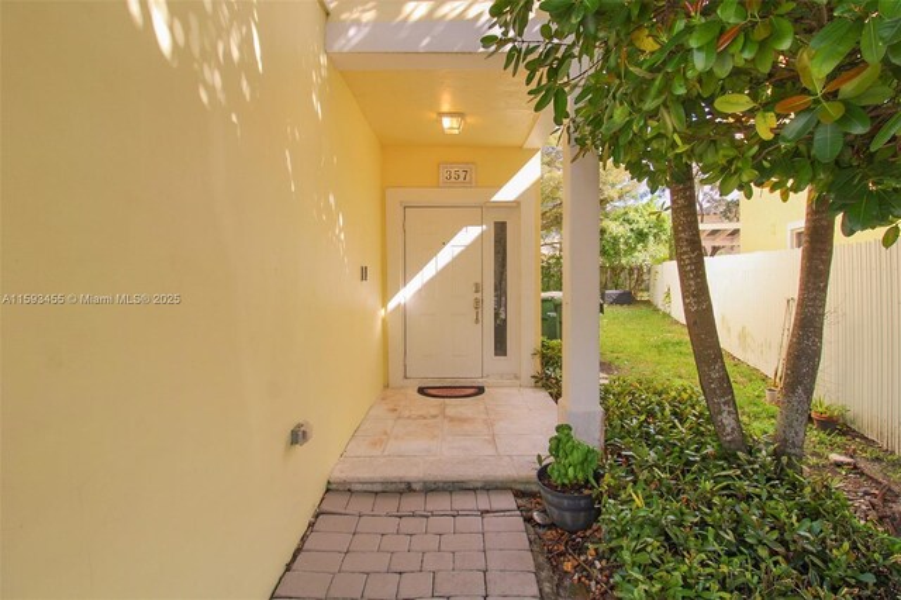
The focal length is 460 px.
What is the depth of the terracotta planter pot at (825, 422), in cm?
402.7
